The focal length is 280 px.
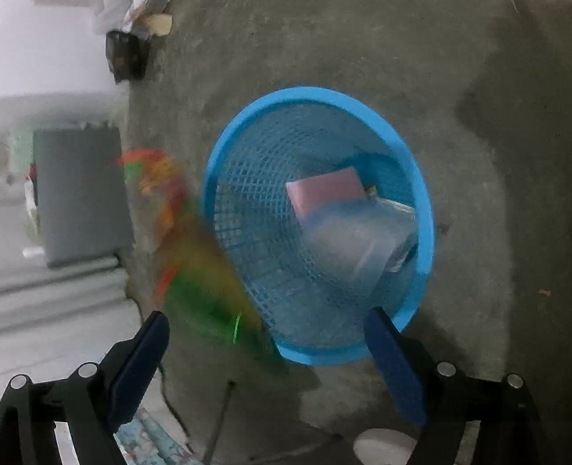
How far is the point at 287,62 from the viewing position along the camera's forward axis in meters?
0.445

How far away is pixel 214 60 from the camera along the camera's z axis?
0.566m

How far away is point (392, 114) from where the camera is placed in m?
0.351

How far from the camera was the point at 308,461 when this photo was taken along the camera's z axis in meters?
0.555

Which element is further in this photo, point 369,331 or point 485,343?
point 485,343

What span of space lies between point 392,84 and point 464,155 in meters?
0.143

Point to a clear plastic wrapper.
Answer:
(357, 240)

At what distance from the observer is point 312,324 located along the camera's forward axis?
0.276 meters

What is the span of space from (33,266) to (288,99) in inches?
53.86

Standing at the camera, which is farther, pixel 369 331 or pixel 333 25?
pixel 333 25

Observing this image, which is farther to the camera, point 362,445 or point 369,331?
point 362,445

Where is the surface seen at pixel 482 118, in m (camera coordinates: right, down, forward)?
(0.257, -0.149, 0.268)

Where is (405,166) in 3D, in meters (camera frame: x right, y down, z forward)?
(0.072, -0.040, 0.152)

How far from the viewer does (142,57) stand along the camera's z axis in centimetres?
78.5

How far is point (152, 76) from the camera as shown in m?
0.778

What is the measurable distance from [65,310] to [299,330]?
3.944 ft

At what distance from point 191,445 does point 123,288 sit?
0.904 m

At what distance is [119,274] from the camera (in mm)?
1127
